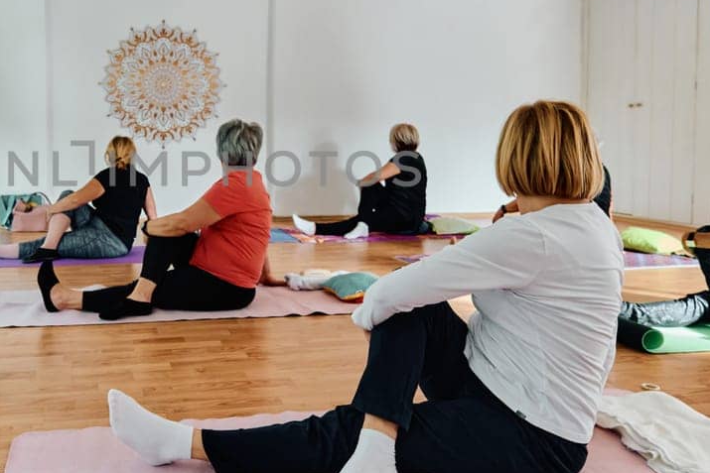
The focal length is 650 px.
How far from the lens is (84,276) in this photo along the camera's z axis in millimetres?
3893

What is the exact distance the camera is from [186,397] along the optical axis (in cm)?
210

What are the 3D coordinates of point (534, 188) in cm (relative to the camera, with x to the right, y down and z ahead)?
(36, -11, 155)

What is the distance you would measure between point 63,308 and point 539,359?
2.28 meters

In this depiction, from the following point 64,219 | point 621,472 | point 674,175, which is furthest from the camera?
point 674,175

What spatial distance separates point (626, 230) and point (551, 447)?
472 centimetres

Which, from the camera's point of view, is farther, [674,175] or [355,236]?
[674,175]

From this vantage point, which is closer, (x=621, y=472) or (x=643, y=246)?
(x=621, y=472)

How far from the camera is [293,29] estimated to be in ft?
22.5

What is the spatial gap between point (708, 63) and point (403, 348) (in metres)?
6.45

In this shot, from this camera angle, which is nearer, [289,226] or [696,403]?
[696,403]

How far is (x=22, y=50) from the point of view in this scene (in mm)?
5673

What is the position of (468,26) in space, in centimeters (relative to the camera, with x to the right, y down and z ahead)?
(119, -242, 768)

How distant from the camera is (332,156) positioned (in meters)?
7.26

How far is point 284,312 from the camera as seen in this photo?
10.5 ft

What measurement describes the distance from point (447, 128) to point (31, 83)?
4617mm

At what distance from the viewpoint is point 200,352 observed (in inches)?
100

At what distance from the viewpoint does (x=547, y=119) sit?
60.1 inches

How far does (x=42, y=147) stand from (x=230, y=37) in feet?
7.57

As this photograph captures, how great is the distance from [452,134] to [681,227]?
7.47 ft

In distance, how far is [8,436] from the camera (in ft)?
5.64

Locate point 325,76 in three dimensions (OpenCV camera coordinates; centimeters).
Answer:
(-37, -177, 709)

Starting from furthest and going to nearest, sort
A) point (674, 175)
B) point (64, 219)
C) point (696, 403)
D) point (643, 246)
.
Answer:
point (674, 175) → point (643, 246) → point (64, 219) → point (696, 403)
